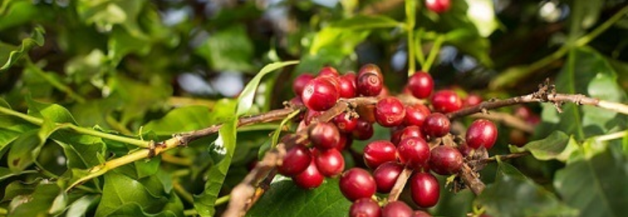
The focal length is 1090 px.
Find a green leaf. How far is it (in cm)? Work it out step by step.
Pixel: (366, 22)
Opposite edges: (330, 24), (402, 22)
Size in the image = sqrt((402 - 330)**2 + (24 - 22)**2) = 72 px
True size ~ 3.6 cm
Depth = focal length * true size / size in the image = 1090 * 3.6 / 72 = 54.5 cm
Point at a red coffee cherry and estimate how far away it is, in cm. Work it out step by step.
Pixel: (320, 94)
Opposite edges: (301, 98), (338, 90)
Size in the image = sqrt((338 - 301)**2 + (98 - 90)**2) = 38 px
True size ~ 1.4 cm
Depth = focal length * true size / size in the image = 1090 * 1.4 / 38 = 40.2 cm
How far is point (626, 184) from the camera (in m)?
0.366
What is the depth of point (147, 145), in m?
0.421
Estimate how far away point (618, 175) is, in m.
0.368
